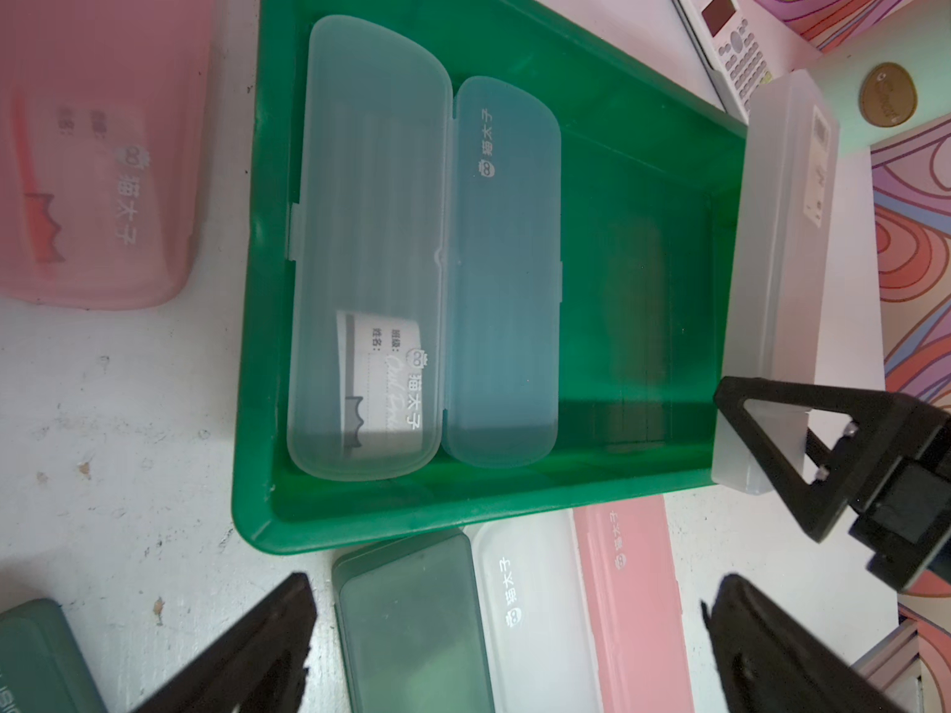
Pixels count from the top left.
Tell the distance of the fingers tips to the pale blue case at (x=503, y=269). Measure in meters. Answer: 0.187 metres
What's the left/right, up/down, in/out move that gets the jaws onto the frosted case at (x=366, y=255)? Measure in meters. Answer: left by 0.072 metres, up by 0.040 metres, forward by 0.145 metres
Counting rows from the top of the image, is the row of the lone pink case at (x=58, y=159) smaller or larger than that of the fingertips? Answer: smaller
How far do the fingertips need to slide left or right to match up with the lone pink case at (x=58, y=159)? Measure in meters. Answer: left by 0.167 metres
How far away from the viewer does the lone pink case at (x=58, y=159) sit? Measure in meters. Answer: 0.153 metres
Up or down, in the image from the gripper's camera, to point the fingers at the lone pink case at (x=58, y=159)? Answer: up
